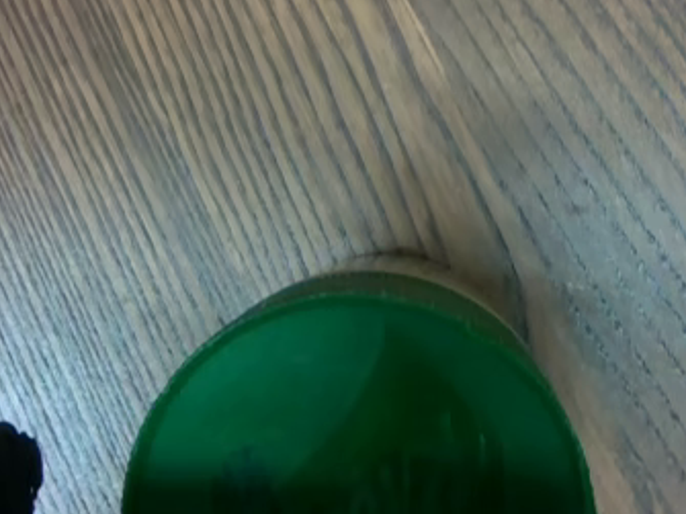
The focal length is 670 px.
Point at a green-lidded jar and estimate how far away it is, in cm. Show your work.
Pixel: (355, 437)
Edge pixels: (140, 429), (572, 429)
Size in the image = 572 - 140 = 432 px
Real size ≈ 5.8 cm
Distance = focal length * real size / size in the image = 670 * 5.8 / 432 = 9.0 cm
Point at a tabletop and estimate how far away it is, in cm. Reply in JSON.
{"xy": [652, 99], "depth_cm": 17.0}
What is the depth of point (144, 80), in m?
0.18
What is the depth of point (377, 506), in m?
0.09
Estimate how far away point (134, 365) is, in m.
0.18
